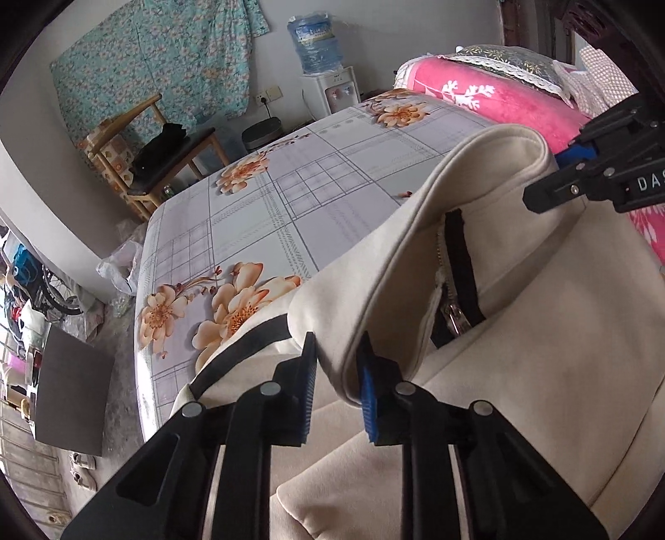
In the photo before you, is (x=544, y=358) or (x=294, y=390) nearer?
(x=294, y=390)

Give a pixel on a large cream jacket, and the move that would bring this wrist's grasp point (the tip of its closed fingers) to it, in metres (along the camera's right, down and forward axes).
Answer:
(520,316), offset (0.117, -0.012, -0.004)

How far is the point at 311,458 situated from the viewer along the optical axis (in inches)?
5.09

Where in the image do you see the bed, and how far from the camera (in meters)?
(258, 224), 0.277 meters

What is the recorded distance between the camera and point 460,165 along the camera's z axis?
0.104 meters

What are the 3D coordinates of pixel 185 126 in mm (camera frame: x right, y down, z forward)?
(-882, -922, 1144)

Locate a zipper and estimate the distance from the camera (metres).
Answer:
(451, 299), 0.154 metres

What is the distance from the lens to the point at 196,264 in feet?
0.884

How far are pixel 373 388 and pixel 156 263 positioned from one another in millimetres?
346

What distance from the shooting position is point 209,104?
1.134 meters

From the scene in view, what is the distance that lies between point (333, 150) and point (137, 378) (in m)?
0.383

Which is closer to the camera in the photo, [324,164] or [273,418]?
[273,418]

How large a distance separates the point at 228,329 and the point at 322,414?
114mm

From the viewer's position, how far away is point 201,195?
36.5 cm

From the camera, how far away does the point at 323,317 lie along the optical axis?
11.3cm

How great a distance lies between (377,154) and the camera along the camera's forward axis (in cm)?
29.7

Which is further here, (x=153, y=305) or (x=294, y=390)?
(x=153, y=305)

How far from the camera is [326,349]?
4.04 inches

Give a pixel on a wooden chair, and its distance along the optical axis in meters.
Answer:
[181, 160], 0.782 meters

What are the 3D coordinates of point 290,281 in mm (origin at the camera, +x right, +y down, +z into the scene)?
(-37, 2, 220)

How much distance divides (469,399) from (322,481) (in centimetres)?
9.1

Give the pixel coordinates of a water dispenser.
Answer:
(328,79)

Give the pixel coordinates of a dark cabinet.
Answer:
[71,382]
